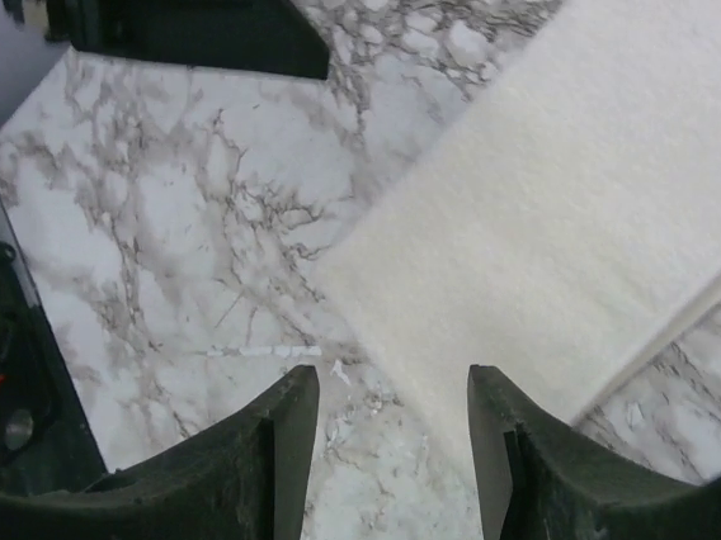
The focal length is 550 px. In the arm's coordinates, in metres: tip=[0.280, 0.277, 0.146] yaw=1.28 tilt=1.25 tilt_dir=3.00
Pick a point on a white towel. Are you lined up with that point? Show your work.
White towel: at (686, 117)
Spot straight below the gripper: (510, 431)
Error right in the picture: about 0.098 m
Error up in the picture: about 0.136 m
Picture right, in the arm's axes = (cos(yaw), sin(yaw)) = (cos(1.28), sin(1.28)) = (0.287, 0.958)
Picture up, in the arm's axes = (-sin(yaw), cos(yaw)) = (-0.958, 0.287)
Move = error right * picture right + error up * picture up = 0.098 * (0.287, 0.958) + 0.136 * (-0.958, 0.287) = (-0.102, 0.133) m
New position = tip + move = (0.280, 0.277) + (-0.102, 0.133) = (0.178, 0.410) m
Distance to move = sqrt((-0.102)^2 + 0.133^2) = 0.168 m
Lined up (within 0.02 m)? 0.168 >= 0.02, so no
